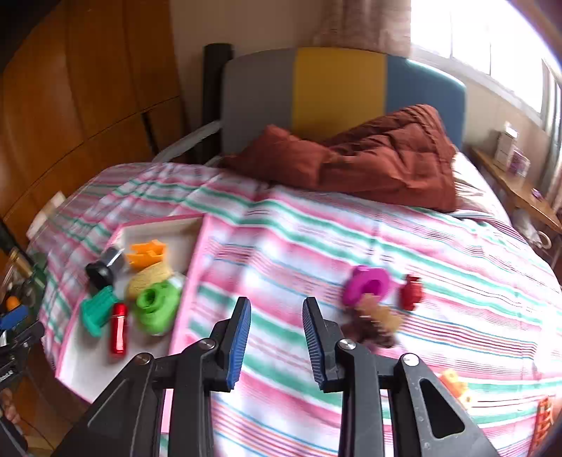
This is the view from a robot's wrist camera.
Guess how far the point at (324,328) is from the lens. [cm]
9cm
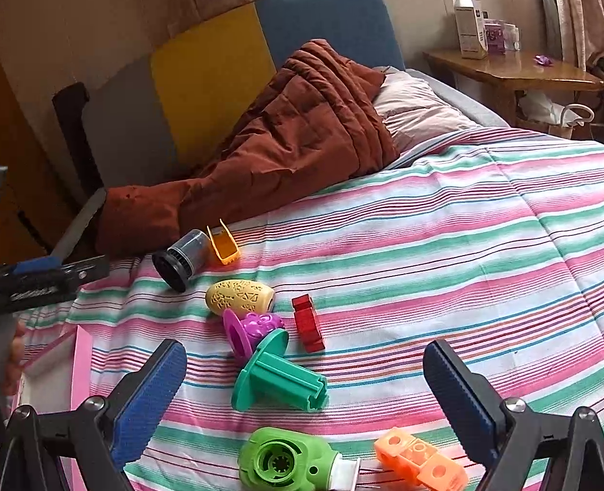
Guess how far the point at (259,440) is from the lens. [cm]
16cm
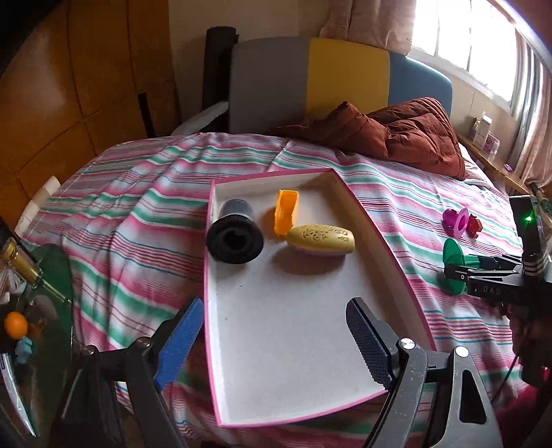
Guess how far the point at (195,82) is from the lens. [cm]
103cm
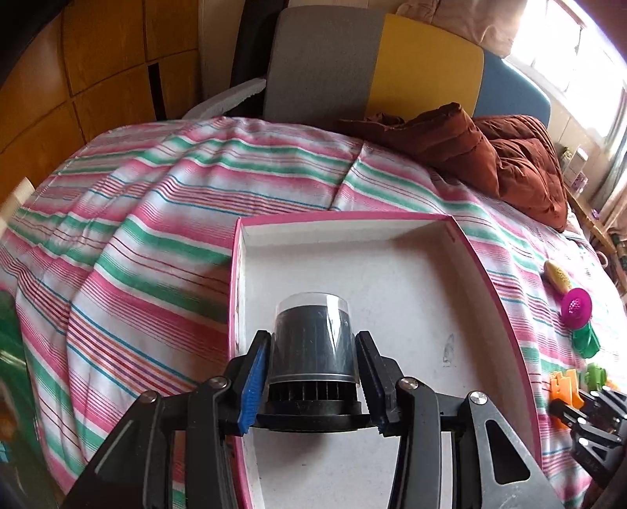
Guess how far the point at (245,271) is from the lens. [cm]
18cm
